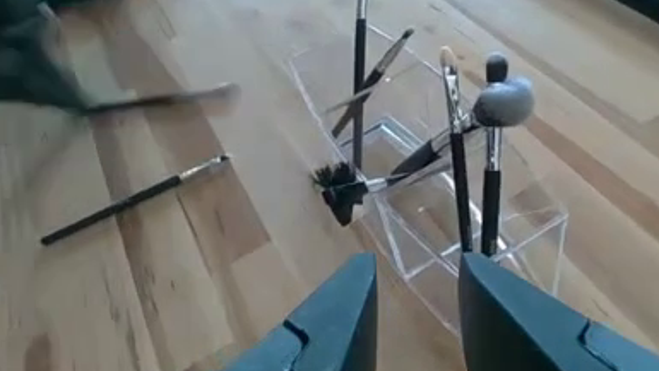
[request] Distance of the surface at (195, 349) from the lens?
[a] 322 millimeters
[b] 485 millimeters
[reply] a
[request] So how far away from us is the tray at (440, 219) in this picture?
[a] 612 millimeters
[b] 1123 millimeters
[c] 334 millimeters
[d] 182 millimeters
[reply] c
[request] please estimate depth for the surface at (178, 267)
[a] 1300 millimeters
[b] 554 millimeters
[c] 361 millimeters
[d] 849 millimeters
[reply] c
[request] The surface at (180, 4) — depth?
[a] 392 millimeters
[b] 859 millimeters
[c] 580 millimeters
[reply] c
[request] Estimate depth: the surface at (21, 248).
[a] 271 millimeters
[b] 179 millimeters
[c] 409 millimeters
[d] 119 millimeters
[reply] c
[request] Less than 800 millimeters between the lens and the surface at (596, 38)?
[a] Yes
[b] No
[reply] a
